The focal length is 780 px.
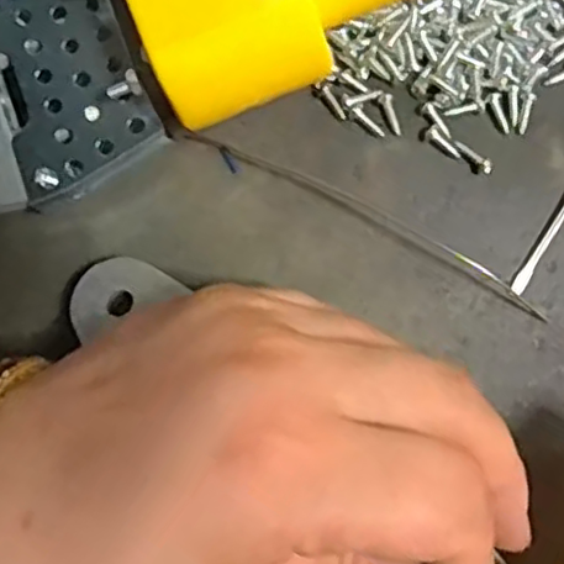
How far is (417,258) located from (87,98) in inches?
4.50

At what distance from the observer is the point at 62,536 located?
0.163 m

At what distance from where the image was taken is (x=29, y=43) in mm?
228

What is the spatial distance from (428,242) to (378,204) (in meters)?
0.020

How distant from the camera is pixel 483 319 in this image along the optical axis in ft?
0.801

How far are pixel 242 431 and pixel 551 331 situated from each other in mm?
129

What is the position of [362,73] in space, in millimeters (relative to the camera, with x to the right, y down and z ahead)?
(27, -70, 254)

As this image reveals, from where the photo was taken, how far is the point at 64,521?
0.538ft

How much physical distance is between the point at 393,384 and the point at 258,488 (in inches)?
1.54

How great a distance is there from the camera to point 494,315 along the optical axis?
0.802 ft

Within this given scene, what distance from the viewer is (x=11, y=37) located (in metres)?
0.229

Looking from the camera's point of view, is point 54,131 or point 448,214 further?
point 448,214

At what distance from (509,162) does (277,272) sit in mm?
85

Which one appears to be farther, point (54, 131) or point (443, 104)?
point (443, 104)

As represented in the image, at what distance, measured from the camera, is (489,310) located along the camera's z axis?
245mm

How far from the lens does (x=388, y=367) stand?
0.572 ft

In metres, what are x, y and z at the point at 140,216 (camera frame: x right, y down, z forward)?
(-0.046, -0.022, 0.250)

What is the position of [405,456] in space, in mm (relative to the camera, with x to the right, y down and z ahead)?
(24, 34, 156)

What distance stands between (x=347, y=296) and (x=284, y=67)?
74mm

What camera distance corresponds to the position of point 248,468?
0.150 m
